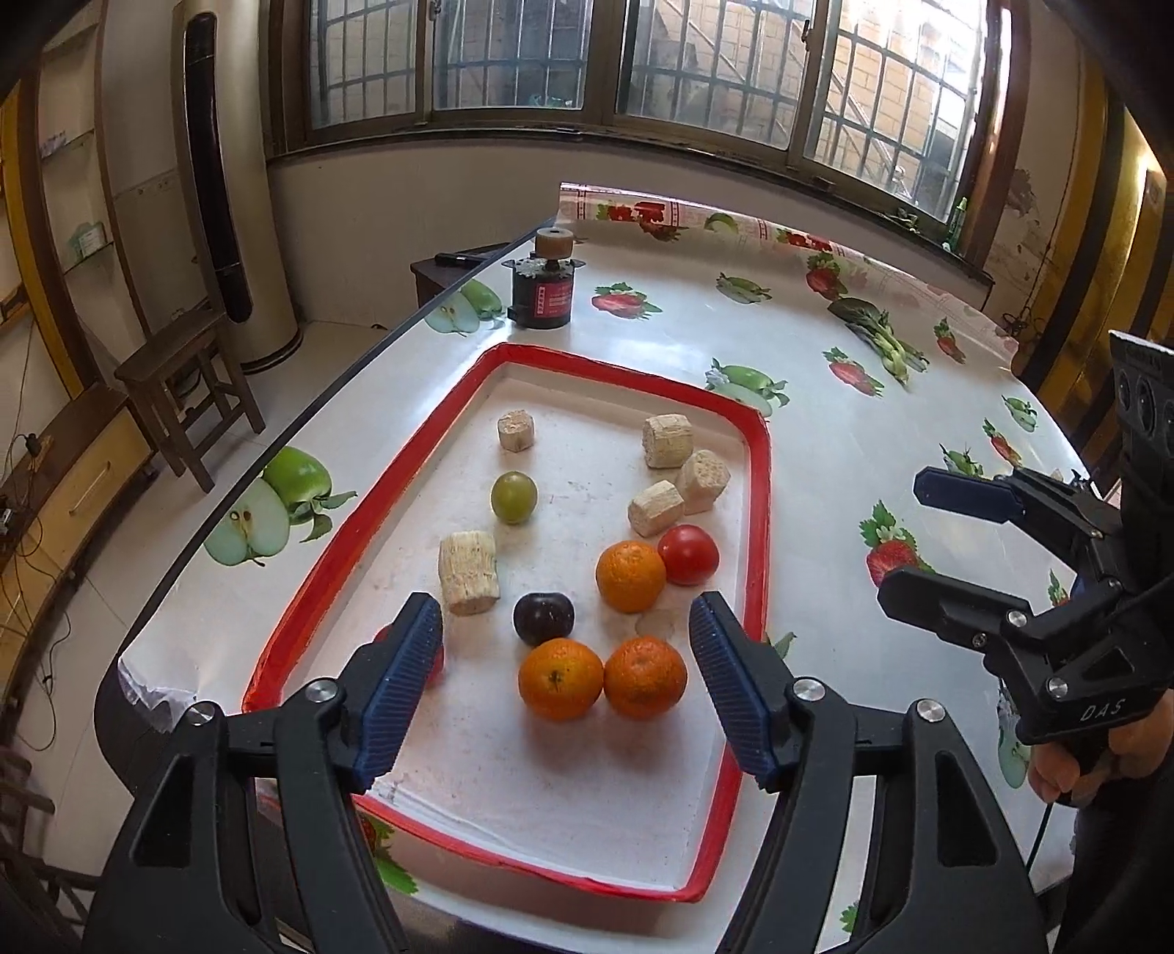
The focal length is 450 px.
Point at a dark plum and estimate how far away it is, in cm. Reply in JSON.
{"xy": [544, 618], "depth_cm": 19.2}
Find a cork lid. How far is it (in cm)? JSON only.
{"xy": [554, 244], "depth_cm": 35.2}
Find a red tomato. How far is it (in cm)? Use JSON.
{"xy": [688, 556], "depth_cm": 21.7}
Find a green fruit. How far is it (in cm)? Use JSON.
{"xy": [514, 497], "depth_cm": 24.0}
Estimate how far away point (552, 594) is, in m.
0.203
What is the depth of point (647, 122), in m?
1.077
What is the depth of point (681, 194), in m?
1.128
